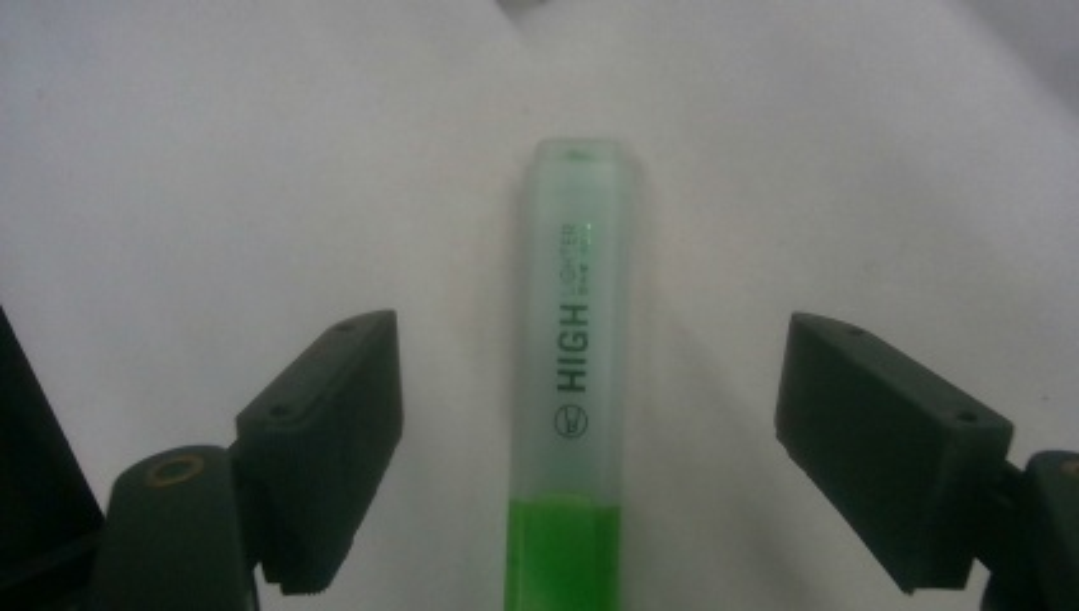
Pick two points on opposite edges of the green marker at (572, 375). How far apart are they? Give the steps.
Real size ≈ 2.2 cm
Edge pixels: (523, 374), (622, 377)
Size in the image = √((622 − 523)² + (377 − 374)²) = 99 px
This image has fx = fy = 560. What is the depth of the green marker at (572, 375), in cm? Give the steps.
Depth = focal length × real size / size in the image = 560 × 2.2 / 99 = 12.4 cm
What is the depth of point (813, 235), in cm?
13.2
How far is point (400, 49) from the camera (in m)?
0.148
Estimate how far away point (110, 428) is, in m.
0.139
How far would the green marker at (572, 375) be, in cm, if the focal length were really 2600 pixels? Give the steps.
Depth = focal length × real size / size in the image = 2600 × 2.2 / 99 = 57.8 cm
